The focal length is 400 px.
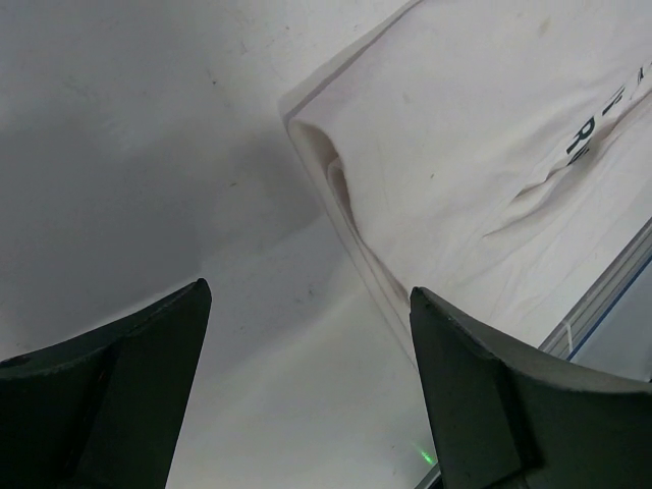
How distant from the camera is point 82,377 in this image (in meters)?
0.073

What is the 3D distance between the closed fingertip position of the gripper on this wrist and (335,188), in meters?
0.052

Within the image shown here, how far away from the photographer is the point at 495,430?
0.249 ft

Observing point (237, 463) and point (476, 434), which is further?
point (237, 463)

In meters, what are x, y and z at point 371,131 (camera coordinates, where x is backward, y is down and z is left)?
(-0.176, -0.051, -0.021)

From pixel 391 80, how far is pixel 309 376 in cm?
15.4

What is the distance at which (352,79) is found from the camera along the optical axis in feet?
0.531

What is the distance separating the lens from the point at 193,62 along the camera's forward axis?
0.428 ft

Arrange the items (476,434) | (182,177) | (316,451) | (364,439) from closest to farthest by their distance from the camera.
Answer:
(476,434) → (182,177) → (316,451) → (364,439)

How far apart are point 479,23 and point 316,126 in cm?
10.5

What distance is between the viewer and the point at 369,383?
0.810ft

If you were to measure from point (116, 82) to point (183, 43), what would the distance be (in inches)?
0.96

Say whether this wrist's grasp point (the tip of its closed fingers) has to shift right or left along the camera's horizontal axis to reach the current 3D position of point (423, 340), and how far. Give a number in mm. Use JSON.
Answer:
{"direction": "right", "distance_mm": 39}

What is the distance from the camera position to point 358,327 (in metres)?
0.224

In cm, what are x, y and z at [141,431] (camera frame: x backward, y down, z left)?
(-9.7, 4.5, 4.5)

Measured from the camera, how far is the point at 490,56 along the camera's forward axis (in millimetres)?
204

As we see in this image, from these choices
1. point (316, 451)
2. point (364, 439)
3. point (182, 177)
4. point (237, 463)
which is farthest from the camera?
point (364, 439)

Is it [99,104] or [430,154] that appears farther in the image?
[430,154]

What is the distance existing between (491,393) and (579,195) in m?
0.301

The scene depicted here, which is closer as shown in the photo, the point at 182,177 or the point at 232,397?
the point at 182,177

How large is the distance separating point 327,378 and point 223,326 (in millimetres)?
78

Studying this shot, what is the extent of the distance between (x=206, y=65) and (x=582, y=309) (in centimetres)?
45.9

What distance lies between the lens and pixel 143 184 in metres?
0.136

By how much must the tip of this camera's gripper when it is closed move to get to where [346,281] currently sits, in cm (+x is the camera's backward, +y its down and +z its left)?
(-5.7, 0.0, -1.7)

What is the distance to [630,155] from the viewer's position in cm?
34.3

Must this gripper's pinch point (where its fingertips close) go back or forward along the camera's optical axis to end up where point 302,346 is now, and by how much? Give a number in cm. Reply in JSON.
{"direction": "forward", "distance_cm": 5.7}

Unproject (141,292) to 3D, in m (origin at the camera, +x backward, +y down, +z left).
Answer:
(-0.147, 0.017, 0.068)
